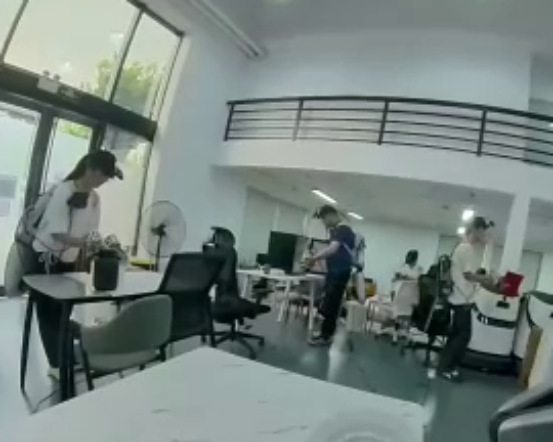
From the camera, how far is the surface at (123, 142)? Measure in m. Just the number. -> 5.06
Is it the case that the surface at (404, 193) is closer to the camera than the surface at (513, 369)? -> nope
If you stretched a string from the surface at (123, 142) straight to the surface at (404, 193), how long would it be? Measure in m. Just the number. -> 4.63
Ranking the surface at (302, 426) and the surface at (361, 381) by distance from the camera, which comes out farther? -> surface at (361, 381)
please estimate depth for the surface at (97, 183)
Measure in m. Just the number. -> 2.08
Find the depth of the surface at (234, 203). Measure in m. Just the number. -> 6.83
